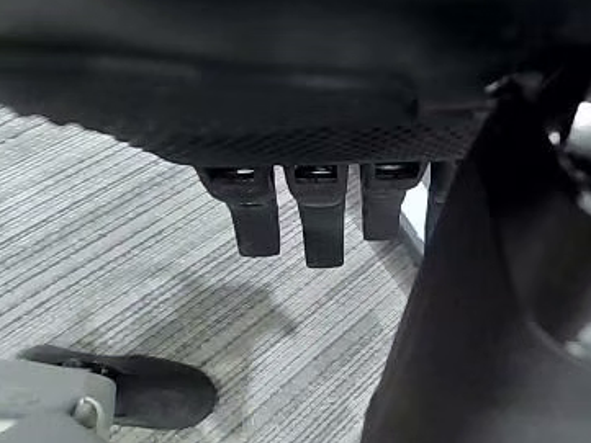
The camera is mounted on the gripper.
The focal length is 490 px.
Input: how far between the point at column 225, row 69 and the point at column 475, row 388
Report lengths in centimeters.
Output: ~5.8 centimeters
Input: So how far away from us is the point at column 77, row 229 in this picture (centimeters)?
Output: ~60.0 centimeters
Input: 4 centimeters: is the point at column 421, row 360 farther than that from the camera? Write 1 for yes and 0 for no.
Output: 1
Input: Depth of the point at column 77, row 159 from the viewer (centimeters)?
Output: ~60.4 centimeters
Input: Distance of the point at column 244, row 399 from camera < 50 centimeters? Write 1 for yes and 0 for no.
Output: 0
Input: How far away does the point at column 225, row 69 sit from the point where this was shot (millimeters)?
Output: ~66 millimeters
